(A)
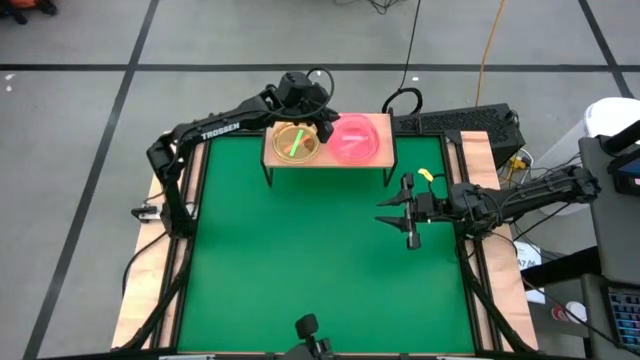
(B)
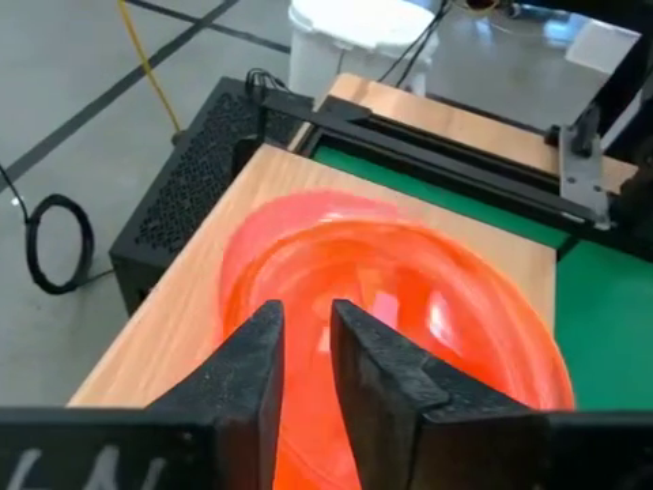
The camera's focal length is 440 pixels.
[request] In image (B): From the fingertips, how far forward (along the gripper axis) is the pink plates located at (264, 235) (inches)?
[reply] 4.2
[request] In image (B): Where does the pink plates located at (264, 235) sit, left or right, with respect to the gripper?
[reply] left
